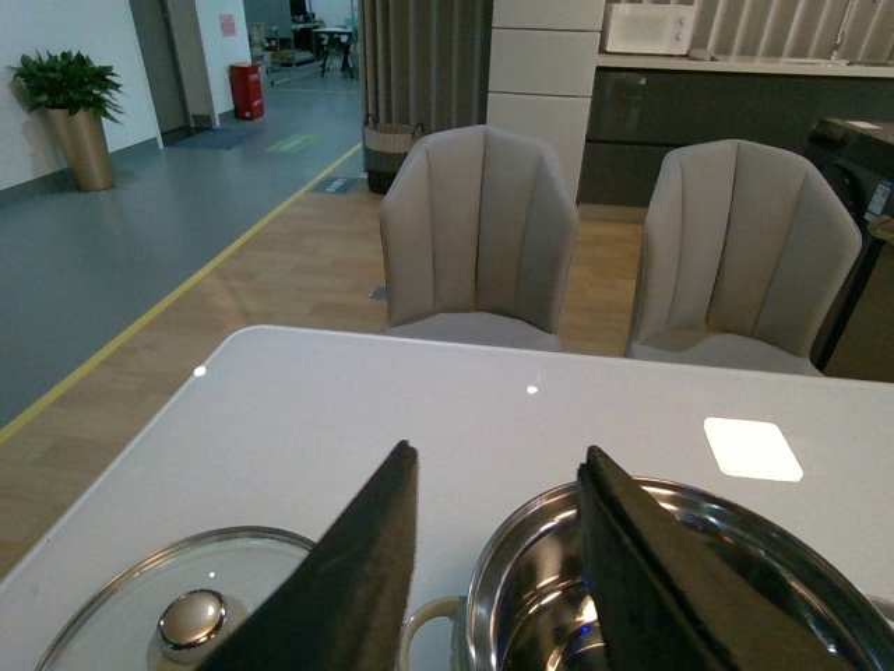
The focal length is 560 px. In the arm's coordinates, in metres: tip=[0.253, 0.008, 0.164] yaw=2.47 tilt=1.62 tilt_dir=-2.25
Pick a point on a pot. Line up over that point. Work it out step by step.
Pot: at (760, 557)
Going straight down, the gripper lands: below the picture
Error right in the picture ≈ 0.198 m
Error up in the picture ≈ 0.170 m
Picture right, in the arm's axes = (cos(yaw), sin(yaw)) = (cos(2.47), sin(2.47)) = (-0.783, 0.622)
Picture up, in the arm's axes = (-sin(yaw), cos(yaw)) = (-0.622, -0.783)
Move = error right · picture right + error up · picture up = 0.198 · (-0.783, 0.622) + 0.170 · (-0.622, -0.783) = (-0.261, -0.010) m
Target = tip + move = (0.253, 0.008) + (-0.261, -0.010) = (-0.008, -0.002) m
Distance to move = √((-0.261)² + (-0.010)²) = 0.261 m
Already lined up (within 0.02 m)? 0.261 ≥ 0.02, so no
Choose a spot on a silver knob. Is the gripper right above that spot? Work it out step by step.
Silver knob: at (190, 618)
Going straight down, the gripper lands: below the picture
Error right in the picture ≈ -0.175 m
Error up in the picture ≈ 0.169 m
Picture right, in the arm's axes = (cos(yaw), sin(yaw)) = (cos(2.47), sin(2.47)) = (-0.783, 0.622)
Picture up, in the arm's axes = (-sin(yaw), cos(yaw)) = (-0.622, -0.783)
Move = error right · picture right + error up · picture up = -0.175 · (-0.783, 0.622) + 0.169 · (-0.622, -0.783) = (0.032, -0.241) m
Target = tip + move = (0.253, 0.008) + (0.032, -0.241) = (0.285, -0.233) m
Distance to move = √(0.032² + (-0.241)²) = 0.243 m
Lined up (within 0.02 m)? 0.243 ≥ 0.02, so no
